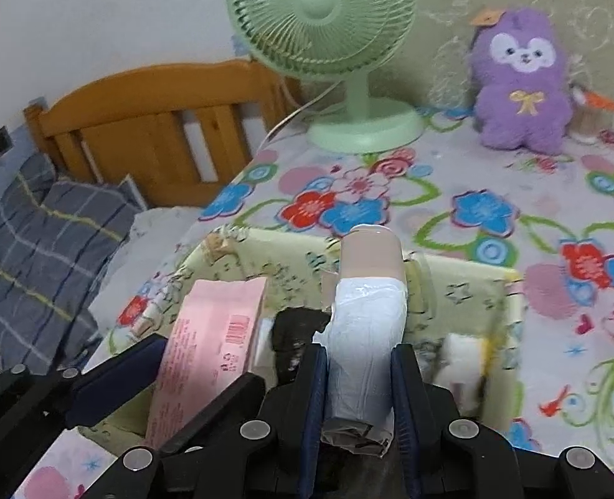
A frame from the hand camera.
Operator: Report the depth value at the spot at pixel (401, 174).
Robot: 452 mm
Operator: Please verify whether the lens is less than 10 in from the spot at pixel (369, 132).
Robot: Nope
